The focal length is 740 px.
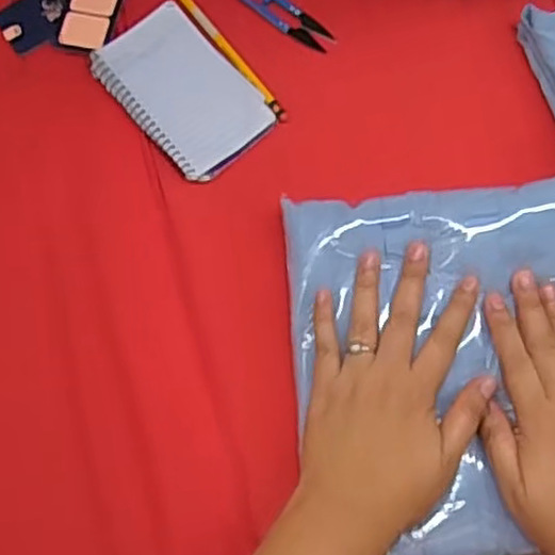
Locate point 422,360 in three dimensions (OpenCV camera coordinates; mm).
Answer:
(96, 55, 490)

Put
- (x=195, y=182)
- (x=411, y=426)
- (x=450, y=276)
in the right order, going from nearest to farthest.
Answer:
1. (x=411, y=426)
2. (x=450, y=276)
3. (x=195, y=182)

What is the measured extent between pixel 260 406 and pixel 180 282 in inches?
4.29

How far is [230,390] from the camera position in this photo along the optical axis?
1.745 ft

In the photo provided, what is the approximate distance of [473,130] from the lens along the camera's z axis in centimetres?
54.5

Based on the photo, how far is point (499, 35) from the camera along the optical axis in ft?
1.892

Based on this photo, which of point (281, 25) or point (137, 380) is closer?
point (137, 380)

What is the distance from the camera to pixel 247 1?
1.979 feet

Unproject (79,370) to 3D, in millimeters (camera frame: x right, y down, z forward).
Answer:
(-140, 65, 540)

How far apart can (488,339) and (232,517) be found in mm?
212

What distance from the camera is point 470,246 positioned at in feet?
1.673

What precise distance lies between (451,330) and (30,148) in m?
0.347

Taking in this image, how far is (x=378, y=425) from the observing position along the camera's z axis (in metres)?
0.470

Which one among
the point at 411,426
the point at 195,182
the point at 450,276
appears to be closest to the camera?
the point at 411,426

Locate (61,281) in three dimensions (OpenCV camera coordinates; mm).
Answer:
(-158, 3, 557)

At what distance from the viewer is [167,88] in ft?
1.912

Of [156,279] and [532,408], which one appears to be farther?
[156,279]

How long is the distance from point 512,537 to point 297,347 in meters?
0.188

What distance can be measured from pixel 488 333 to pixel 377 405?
96 millimetres

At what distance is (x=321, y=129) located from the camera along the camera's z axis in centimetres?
56.8

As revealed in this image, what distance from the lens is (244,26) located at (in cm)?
59.7

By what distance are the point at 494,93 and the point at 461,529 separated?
317mm

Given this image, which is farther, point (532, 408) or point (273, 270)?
point (273, 270)
